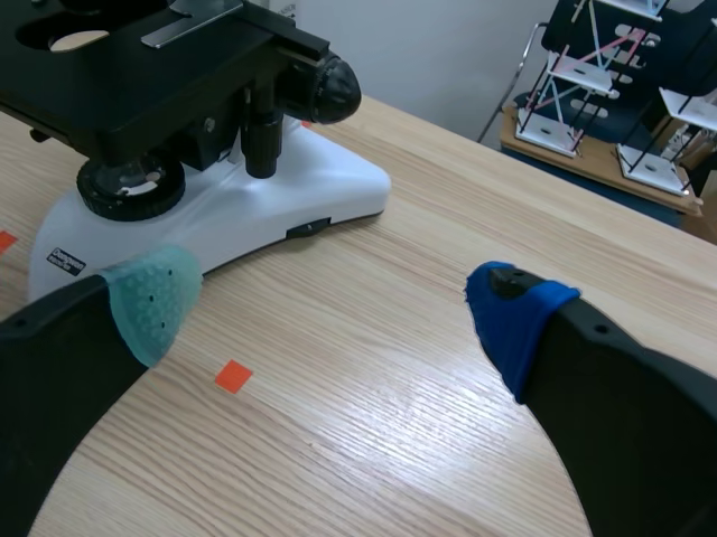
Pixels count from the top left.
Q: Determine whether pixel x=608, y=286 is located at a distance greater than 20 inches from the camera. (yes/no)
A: No.
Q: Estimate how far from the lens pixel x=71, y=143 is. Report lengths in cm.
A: Roughly 17.2 centimetres from the viewpoint.
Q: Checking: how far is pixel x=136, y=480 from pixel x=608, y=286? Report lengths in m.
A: Roughly 0.426 metres in a straight line.
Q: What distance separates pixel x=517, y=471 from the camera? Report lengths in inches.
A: 11.8 inches.
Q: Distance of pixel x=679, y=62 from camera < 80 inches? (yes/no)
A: Yes.
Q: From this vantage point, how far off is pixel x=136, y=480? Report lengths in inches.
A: Roughly 10.0 inches from the viewpoint.
